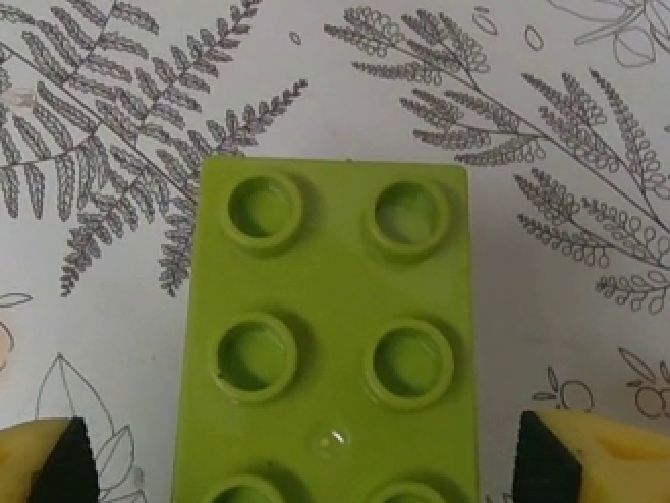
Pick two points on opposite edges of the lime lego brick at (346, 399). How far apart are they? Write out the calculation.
True size ≈ 3.1 cm
Endpoints: (182, 399), (475, 399)
Size in pixels = 475 - 182 = 293 px
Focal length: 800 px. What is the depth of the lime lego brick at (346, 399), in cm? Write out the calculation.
Distance from the camera = focal length × true size / size in pixels = 800 × 3.1 / 293 = 8.5 cm
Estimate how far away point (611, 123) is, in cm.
15.7
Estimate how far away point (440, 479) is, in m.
0.080
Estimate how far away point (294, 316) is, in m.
0.087
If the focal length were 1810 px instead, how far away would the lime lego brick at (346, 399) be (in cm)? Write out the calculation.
Distance from the camera = focal length × true size / size in pixels = 1810 × 3.1 / 293 = 19.2 cm
